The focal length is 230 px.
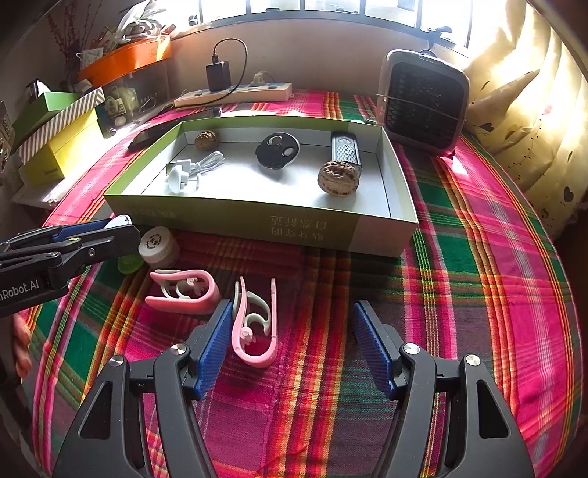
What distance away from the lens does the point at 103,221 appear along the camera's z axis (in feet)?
0.447

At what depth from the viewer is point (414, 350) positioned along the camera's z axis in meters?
0.070

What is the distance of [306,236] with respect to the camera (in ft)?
0.466

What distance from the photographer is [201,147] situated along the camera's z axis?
0.224 m

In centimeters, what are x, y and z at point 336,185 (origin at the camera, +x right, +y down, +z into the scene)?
(3.3, -4.6, 16.3)

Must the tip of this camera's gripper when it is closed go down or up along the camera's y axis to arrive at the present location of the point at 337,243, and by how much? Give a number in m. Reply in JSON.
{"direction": "up", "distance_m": 0.038}

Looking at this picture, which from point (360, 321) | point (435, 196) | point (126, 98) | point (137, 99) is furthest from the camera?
point (137, 99)

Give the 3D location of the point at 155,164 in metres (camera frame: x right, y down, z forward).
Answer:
(-0.149, -0.089, 0.203)

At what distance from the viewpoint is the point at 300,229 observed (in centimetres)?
13.8

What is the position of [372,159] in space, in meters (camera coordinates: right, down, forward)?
(0.086, -0.094, 0.221)

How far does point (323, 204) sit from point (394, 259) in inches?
2.77

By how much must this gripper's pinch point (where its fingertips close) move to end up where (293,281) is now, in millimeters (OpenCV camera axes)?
(0, -15, 9)

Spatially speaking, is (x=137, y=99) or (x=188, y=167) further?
(x=137, y=99)

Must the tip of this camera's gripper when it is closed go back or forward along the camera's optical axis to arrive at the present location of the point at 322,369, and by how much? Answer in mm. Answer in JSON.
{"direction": "back", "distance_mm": 24}

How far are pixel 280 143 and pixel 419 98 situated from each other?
181 mm

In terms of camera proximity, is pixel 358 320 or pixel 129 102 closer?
pixel 358 320

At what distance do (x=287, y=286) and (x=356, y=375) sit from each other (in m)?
0.066

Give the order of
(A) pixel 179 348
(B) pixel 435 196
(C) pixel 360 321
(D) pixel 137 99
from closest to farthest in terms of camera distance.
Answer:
(A) pixel 179 348, (C) pixel 360 321, (B) pixel 435 196, (D) pixel 137 99

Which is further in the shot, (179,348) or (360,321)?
(360,321)

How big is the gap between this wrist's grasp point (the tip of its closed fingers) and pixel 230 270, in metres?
0.048

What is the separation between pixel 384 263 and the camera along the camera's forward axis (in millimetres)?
144

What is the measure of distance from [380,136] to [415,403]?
239 mm

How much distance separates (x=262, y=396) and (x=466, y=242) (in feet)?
0.636

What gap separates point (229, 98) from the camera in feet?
1.217

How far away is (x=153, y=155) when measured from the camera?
0.197m

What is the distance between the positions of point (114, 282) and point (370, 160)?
0.266m

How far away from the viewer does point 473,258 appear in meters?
0.145
